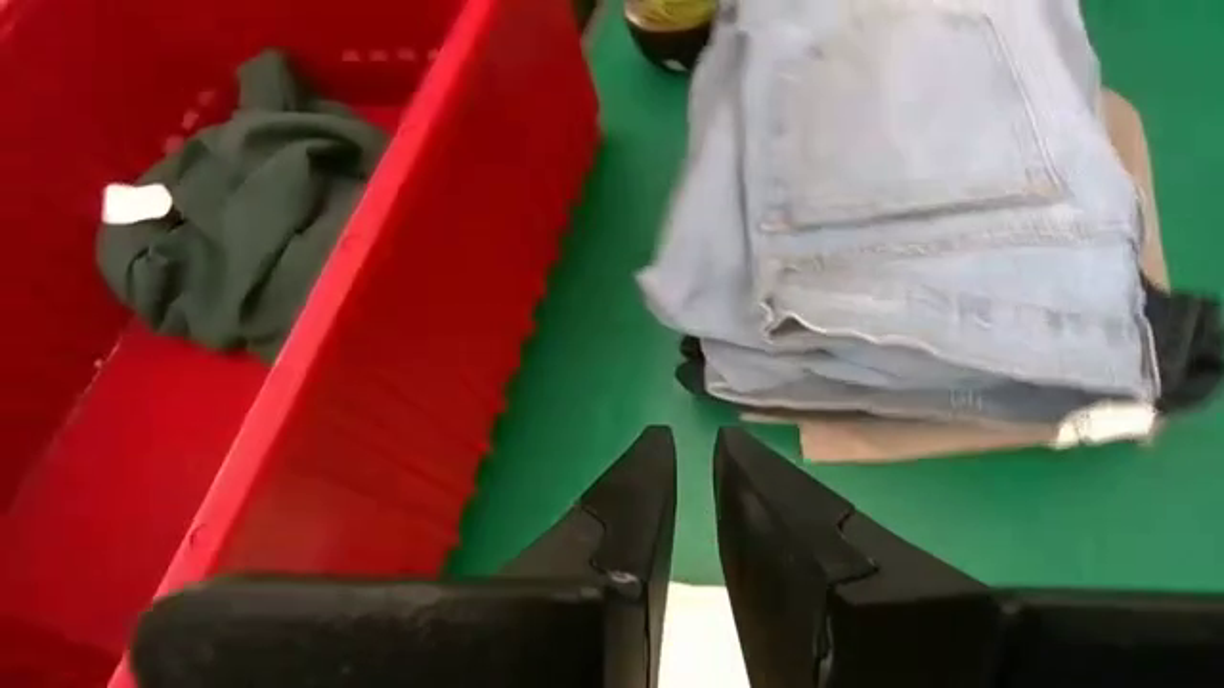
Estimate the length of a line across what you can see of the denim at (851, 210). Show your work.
Real span ≈ 23.6 cm
Edge pixels: (670, 210), (1136, 210)
Span in the image = 1136 - 670 = 466 px
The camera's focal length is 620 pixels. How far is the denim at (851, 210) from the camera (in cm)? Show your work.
Depth = focal length * real span / span in the image = 620 * 23.6 / 466 = 31.4 cm
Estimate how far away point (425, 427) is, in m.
0.34
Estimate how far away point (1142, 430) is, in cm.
28.1
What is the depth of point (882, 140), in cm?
35.3
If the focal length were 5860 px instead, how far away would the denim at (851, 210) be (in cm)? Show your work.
Depth = focal length * real span / span in the image = 5860 * 23.6 / 466 = 296.8 cm
